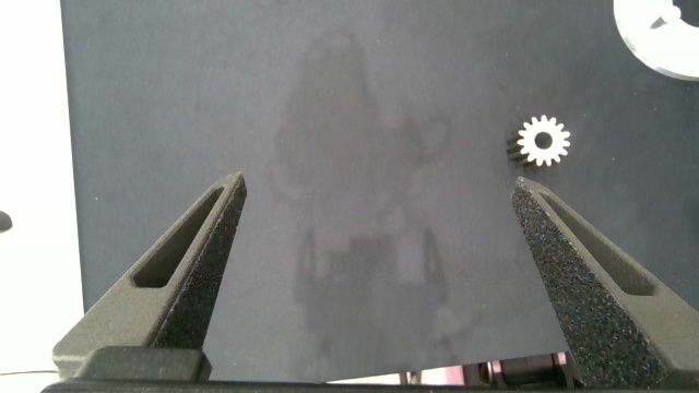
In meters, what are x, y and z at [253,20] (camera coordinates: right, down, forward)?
(-0.091, -0.168, 0.337)

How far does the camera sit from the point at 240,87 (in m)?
0.331

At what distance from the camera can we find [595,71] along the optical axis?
32.1 centimetres

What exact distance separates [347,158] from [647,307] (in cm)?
26.3

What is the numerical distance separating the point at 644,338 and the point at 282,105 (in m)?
0.308

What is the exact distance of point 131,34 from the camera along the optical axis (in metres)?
0.338

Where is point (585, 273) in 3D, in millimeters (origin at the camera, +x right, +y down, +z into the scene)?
(57, 19, 85)

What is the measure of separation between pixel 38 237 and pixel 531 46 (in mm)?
489

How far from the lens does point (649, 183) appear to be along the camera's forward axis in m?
0.311

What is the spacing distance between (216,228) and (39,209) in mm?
340

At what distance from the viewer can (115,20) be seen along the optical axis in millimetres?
340

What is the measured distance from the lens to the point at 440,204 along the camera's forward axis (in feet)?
1.037

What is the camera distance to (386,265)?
313 millimetres

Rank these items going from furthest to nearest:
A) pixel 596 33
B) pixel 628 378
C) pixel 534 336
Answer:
pixel 596 33 → pixel 534 336 → pixel 628 378

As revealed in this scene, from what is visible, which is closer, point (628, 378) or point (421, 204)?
point (628, 378)

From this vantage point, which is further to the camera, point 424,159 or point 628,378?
point 424,159

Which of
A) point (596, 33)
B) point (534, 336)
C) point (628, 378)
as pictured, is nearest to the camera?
point (628, 378)

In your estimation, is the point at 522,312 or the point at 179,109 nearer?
the point at 522,312

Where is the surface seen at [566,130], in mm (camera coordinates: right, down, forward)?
(196, -59, 317)

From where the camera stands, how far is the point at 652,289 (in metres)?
0.079

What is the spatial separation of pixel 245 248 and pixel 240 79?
15.8cm

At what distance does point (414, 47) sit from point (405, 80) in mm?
33

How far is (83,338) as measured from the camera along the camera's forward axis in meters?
0.065
